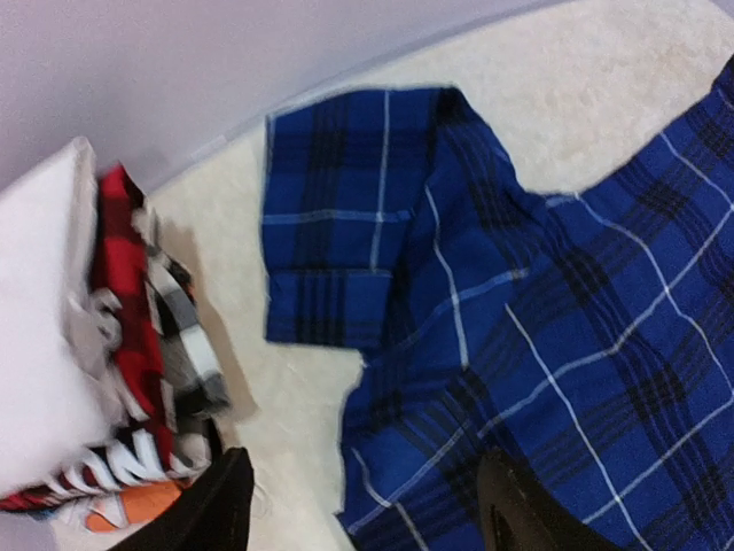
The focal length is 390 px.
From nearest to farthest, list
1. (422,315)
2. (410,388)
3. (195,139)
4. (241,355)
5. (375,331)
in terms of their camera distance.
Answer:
(410,388), (422,315), (375,331), (241,355), (195,139)

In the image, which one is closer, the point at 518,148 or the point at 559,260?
the point at 559,260

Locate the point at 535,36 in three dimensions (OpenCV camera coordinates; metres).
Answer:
(0.188, -0.257, 0.350)

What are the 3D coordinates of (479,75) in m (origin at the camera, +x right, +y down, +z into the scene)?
(0.115, -0.193, 0.344)

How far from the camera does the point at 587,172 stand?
287mm

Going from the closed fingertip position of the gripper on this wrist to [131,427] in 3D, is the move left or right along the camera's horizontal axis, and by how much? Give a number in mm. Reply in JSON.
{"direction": "left", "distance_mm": 132}

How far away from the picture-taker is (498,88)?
1.097ft

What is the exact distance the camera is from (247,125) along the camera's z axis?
1.276 ft

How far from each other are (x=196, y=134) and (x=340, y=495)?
37.1 cm

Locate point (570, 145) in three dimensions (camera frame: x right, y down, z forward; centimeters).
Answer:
(18.1, -10.9, 29.9)

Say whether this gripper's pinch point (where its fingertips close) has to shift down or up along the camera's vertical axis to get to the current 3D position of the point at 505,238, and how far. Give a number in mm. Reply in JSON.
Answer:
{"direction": "up", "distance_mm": 72}

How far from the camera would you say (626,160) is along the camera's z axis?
283 millimetres

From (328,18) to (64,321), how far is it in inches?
13.28

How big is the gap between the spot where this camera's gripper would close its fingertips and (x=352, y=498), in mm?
142

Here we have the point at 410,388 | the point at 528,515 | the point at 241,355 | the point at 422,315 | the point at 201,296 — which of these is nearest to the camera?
the point at 528,515

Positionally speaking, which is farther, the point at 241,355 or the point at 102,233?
the point at 241,355

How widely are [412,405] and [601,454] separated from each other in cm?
13.8

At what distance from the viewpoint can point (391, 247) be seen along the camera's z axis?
0.964 feet

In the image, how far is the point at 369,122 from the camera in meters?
0.322

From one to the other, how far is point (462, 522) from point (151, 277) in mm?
277

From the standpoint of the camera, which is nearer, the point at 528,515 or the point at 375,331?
the point at 528,515

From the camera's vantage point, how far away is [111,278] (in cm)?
20.9

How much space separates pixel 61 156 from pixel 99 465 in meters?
0.212

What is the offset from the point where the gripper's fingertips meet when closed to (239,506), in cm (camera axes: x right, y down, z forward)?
(-3.1, 0.6, -1.1)

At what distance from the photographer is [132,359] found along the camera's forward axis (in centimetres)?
19.8

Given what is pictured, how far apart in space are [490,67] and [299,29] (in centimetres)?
19.3

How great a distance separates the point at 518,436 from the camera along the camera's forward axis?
0.225m
